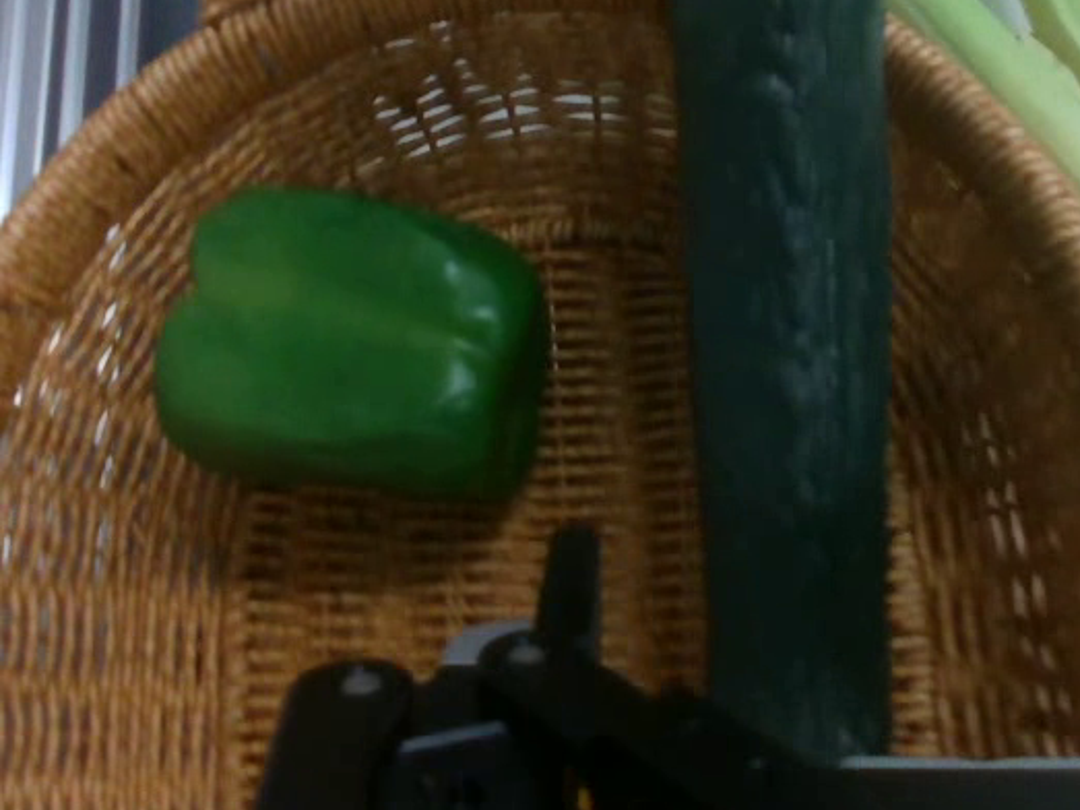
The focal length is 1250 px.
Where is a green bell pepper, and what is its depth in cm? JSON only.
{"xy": [354, 341], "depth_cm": 26.6}
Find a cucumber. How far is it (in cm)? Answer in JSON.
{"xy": [785, 257], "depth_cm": 23.1}
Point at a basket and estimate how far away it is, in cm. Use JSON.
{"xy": [1033, 465], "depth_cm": 26.4}
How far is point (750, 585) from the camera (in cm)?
23.9
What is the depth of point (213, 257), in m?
0.274
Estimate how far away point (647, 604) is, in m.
0.302
